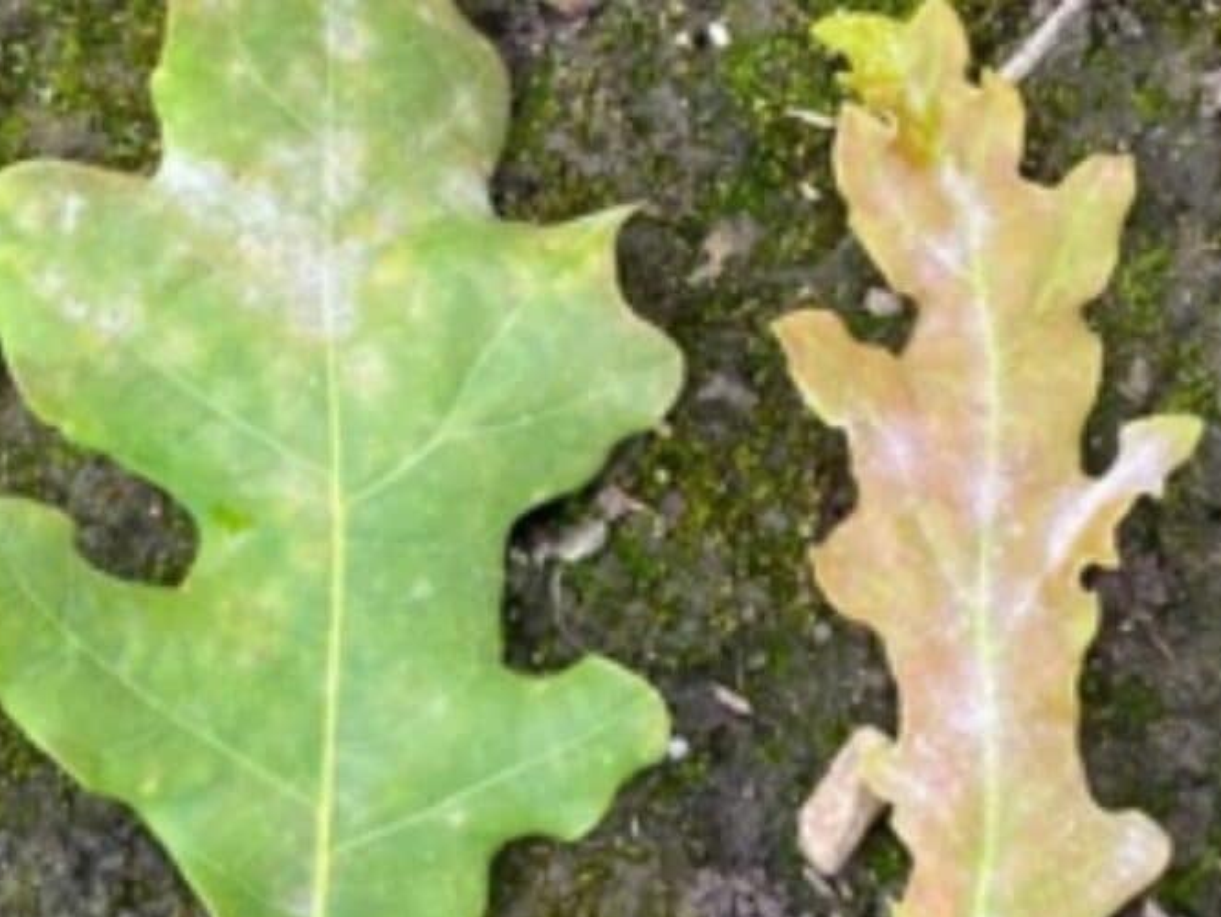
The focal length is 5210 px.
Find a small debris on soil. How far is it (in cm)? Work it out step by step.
Position in the image: (840, 807)
Edge pixels: (814, 870), (869, 727)
Size in the image = √((869 - 814)² + (870 - 727)²) = 153 px
True size ≈ 1.2 cm
Distance = focal length × true size / size in the image = 5210 × 1.2 / 153 = 40.9 cm
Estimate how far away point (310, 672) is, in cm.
40.7
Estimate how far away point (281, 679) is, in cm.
40.7
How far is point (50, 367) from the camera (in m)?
0.409
